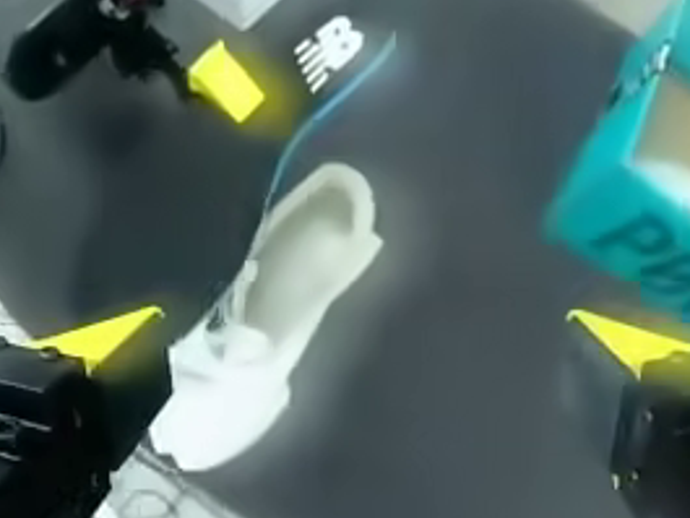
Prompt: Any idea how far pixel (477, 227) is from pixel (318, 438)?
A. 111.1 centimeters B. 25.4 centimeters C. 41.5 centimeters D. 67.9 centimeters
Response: B

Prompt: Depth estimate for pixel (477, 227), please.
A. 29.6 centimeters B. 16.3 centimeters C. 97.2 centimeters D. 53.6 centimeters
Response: D

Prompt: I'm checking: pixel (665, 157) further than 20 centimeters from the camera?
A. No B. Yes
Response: B

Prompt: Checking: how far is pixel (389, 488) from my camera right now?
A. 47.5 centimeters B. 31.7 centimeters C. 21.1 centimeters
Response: A

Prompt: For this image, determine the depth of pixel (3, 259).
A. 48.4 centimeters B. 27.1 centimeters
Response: A

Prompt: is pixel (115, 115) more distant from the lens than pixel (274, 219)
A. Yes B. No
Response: A

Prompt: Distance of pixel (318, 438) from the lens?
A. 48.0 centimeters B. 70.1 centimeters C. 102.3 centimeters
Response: A

